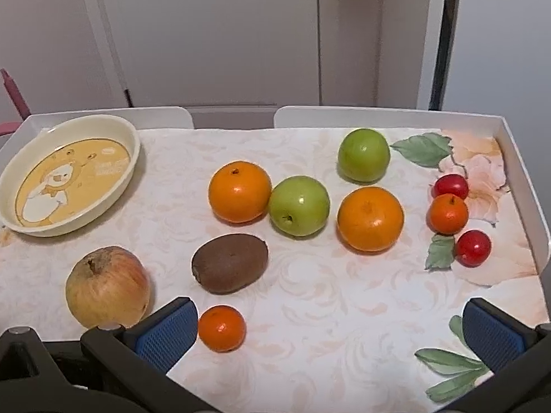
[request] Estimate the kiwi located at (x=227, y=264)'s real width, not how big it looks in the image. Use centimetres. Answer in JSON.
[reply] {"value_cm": 4.6}
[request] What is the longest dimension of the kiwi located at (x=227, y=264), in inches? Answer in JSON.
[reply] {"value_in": 2.6}
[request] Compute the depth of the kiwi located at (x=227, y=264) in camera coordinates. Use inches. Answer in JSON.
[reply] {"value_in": 12.7}
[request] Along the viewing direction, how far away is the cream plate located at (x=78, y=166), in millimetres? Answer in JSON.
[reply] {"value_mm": 449}
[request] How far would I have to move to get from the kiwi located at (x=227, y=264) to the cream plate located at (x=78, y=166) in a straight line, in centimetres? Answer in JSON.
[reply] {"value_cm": 27.9}
